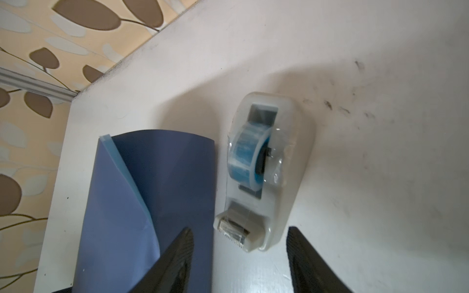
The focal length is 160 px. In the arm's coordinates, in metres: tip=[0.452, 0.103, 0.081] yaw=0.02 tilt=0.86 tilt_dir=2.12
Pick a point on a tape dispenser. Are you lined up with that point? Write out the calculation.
Tape dispenser: at (264, 174)
Where the gripper would land, going straight down: (264, 223)
Gap right in the image ≈ 0.008 m
Gap up in the image ≈ 0.034 m
Image right, in the arm's axes = (cos(yaw), sin(yaw)) = (cos(0.02), sin(0.02)) = (1.000, 0.020)
Image up, in the arm's axes = (-sin(yaw), cos(yaw)) = (-0.020, 1.000)
Move = gap right * image right + gap up * image up = 0.008 * (1.000, 0.020) + 0.034 * (-0.020, 1.000) = (0.007, 0.034) m
New position = tip + move = (0.452, 0.103) + (0.007, 0.034) = (0.459, 0.137) m
Distance to move = sqrt(0.007^2 + 0.034^2) = 0.035 m
Lined up (within 0.02 m)? 0.035 >= 0.02, so no
